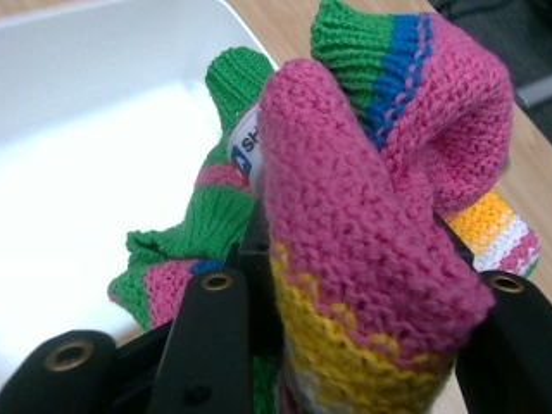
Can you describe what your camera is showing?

Colorful knitted fabric with pink, green, blue, yellow and white stripes is at my black gripper, beside a white container on a wooden surface.

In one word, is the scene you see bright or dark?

Bright

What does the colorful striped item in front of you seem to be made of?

It seems to be made of knitted yarn.

The surface at (144, 140) vs the knitted cloth seen at (368, 214): is the first one nearer the camera? Reply YES or NO.

NO

